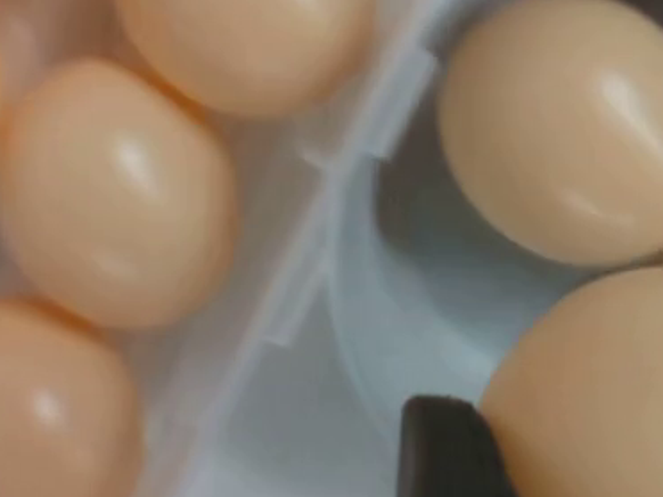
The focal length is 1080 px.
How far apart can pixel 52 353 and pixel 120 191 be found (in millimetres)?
36

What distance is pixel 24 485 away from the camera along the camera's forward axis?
19.5 cm

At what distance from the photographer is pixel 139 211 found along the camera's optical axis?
0.186 metres

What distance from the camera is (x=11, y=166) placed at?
19.2cm

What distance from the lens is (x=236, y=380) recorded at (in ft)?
0.800

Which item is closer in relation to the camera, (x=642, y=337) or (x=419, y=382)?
(x=642, y=337)

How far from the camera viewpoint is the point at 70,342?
0.660ft

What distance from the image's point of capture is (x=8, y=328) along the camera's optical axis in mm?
201

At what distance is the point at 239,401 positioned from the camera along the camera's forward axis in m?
0.245

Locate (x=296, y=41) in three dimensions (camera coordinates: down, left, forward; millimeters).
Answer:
(-35, 6, 182)

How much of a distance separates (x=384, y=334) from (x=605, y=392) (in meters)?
0.131

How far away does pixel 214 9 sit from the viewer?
180 mm

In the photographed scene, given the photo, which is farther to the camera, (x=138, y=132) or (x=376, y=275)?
(x=376, y=275)

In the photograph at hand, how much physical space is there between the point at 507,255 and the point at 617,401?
12.5 cm

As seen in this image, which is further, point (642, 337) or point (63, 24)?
point (63, 24)

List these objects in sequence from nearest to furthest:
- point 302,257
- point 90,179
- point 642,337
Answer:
point 642,337 → point 90,179 → point 302,257

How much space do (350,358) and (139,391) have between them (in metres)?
0.049

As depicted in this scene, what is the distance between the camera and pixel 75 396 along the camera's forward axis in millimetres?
198

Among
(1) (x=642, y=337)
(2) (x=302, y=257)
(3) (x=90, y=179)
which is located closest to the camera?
(1) (x=642, y=337)

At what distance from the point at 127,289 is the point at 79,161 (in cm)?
2.4

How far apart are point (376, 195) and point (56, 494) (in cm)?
8.9

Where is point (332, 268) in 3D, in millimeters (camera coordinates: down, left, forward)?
(4, 0, 237)

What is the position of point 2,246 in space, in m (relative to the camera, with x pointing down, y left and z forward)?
(0.000, 0.068, 0.222)
